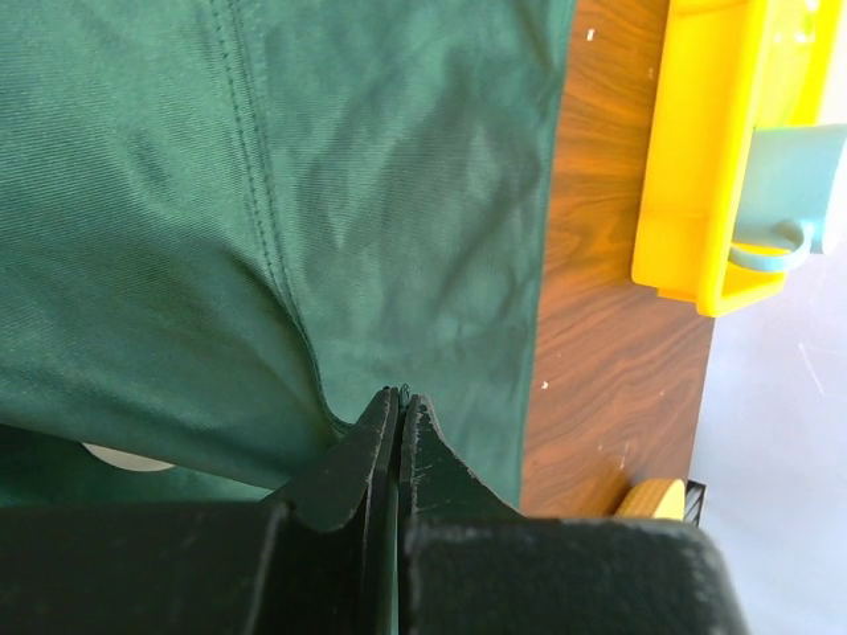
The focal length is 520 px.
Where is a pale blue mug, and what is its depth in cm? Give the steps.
Pixel: (792, 208)
Opposite edges: (788, 127), (788, 270)
Apparent size = 270 - 127 = 143 px
True size ≈ 9.4 cm
Depth = focal length * true size / apparent size = 520 * 9.4 / 143 = 34.2 cm
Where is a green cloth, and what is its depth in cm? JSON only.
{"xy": [274, 204], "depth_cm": 15.6}
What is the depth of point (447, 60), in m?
0.197
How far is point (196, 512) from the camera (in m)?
0.034
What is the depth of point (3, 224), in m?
0.108
